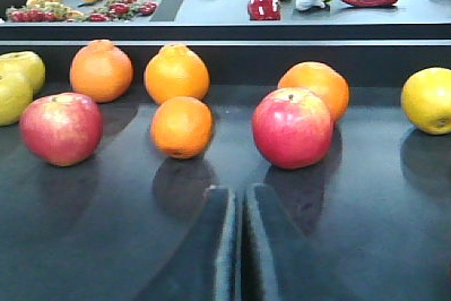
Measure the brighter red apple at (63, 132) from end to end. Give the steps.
Real span ~ 8.9 cm
Edge pixels: (54, 95), (71, 164)
Span in pixels = sqrt((71 - 54)**2 + (164 - 95)**2) = 71 px
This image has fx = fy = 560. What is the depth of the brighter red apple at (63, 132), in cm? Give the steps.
Depth = focal length * real span / span in pixels = 560 * 8.9 / 71 = 70.2 cm
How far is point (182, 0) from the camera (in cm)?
144.9
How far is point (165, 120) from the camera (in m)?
0.677
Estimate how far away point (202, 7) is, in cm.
138.4
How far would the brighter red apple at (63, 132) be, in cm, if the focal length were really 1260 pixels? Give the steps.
Depth = focal length * real span / span in pixels = 1260 * 8.9 / 71 = 157.9 cm
